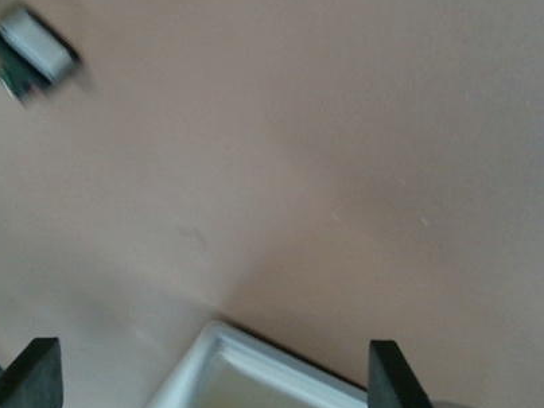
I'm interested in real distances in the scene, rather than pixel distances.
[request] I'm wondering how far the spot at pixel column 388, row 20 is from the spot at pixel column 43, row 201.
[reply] 33.5 cm
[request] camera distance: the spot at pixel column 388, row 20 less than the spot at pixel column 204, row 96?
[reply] yes
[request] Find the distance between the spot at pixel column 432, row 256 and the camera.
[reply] 36.8 cm
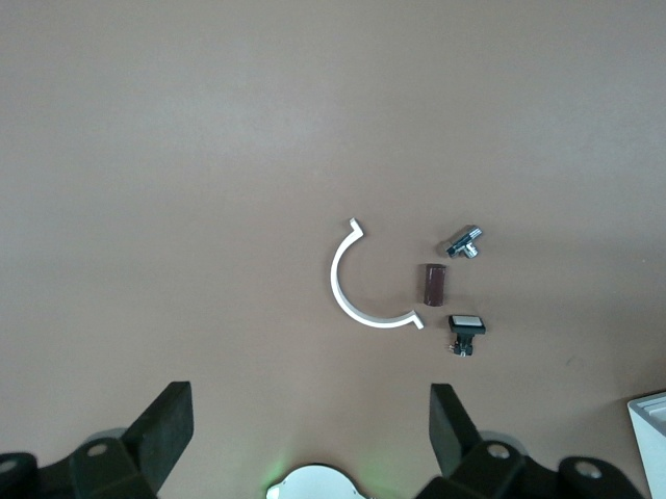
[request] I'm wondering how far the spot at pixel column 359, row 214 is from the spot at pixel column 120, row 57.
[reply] 43.4 cm
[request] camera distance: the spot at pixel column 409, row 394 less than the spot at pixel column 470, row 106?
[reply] no
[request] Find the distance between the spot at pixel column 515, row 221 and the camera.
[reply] 60.1 cm
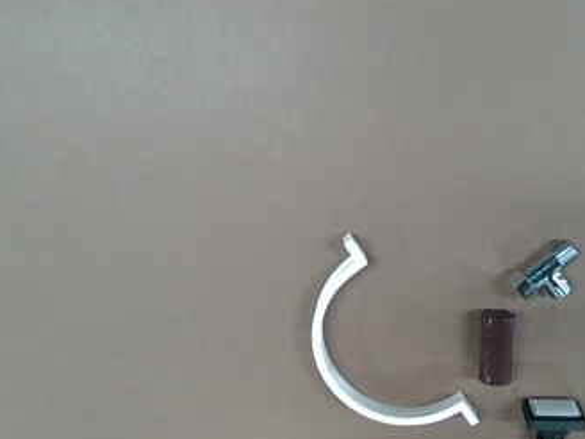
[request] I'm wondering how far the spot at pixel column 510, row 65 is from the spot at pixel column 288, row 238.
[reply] 23.3 cm
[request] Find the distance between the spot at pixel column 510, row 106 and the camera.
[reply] 56.1 cm
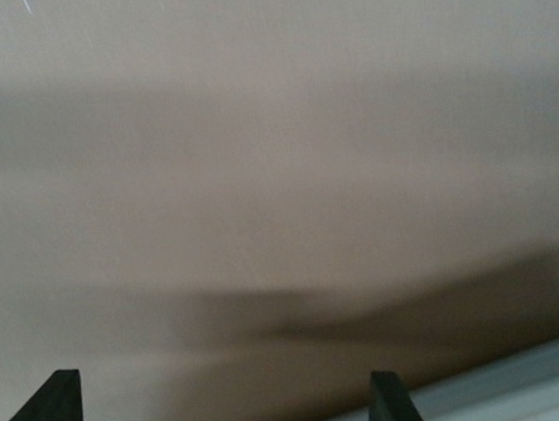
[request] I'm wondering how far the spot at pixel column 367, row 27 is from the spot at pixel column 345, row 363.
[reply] 14.3 cm
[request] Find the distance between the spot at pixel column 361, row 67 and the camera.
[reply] 17.8 cm
